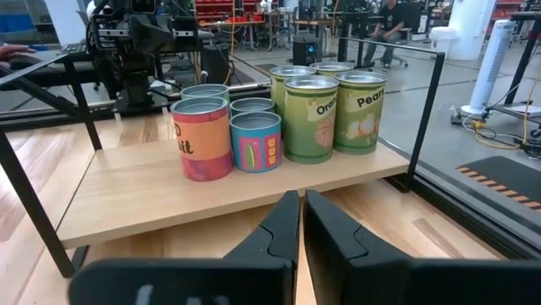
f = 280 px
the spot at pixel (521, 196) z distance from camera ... 1.794 meters
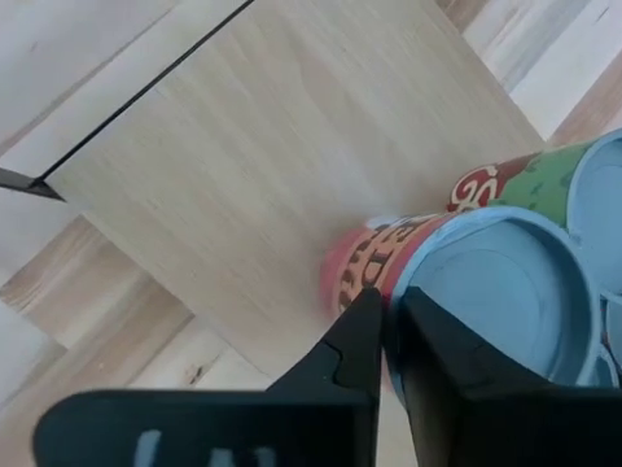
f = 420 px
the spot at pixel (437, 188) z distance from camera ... 0.224 meters
